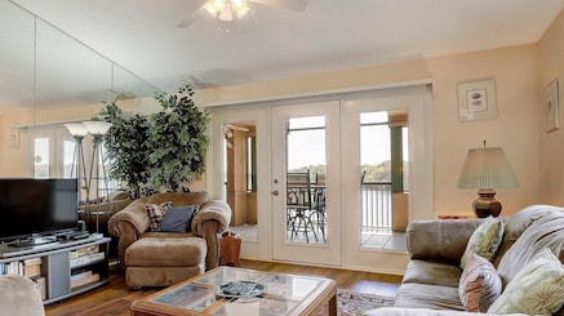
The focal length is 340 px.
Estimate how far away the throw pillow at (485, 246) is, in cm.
210.7
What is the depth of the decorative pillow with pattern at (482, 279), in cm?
148.0
